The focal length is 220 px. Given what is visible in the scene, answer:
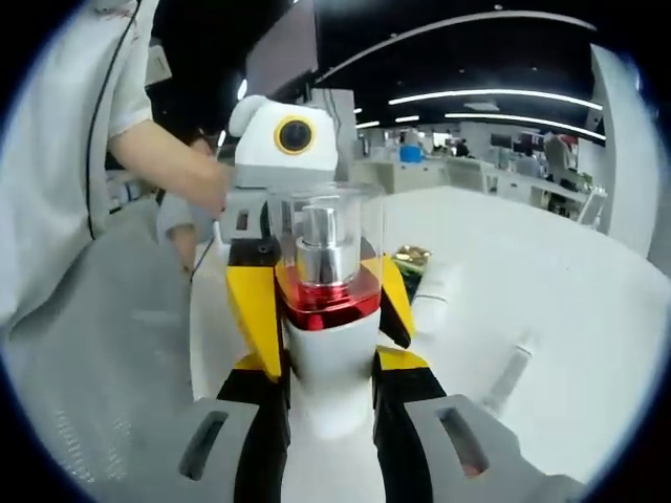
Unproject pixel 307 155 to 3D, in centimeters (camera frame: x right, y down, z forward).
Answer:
(-1.7, -6.7, 14.4)

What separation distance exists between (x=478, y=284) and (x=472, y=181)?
179.4 centimetres

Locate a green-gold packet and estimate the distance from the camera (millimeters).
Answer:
(409, 262), 363 millimeters

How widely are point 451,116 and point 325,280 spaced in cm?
630.0

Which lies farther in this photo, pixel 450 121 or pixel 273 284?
pixel 450 121

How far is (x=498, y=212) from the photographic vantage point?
603 millimetres

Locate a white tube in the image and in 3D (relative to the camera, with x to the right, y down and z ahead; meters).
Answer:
(430,299), at (0.110, 0.052, 0.228)

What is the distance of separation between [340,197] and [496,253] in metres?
0.43

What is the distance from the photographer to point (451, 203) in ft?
2.35

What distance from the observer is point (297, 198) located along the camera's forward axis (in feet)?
0.23

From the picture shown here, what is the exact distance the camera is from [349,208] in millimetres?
72

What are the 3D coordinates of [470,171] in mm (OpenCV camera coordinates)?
(1201, -708, 1576)

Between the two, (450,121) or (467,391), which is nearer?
(467,391)

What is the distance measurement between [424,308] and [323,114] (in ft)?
0.68

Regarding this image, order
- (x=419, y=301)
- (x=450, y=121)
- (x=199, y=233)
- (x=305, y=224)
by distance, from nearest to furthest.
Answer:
(x=305, y=224) → (x=419, y=301) → (x=199, y=233) → (x=450, y=121)

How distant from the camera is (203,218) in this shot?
0.72 meters

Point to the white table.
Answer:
(545,283)

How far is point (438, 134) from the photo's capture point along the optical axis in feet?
15.07

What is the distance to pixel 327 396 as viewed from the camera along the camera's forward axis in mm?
84

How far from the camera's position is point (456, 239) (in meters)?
0.43

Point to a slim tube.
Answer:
(509, 377)
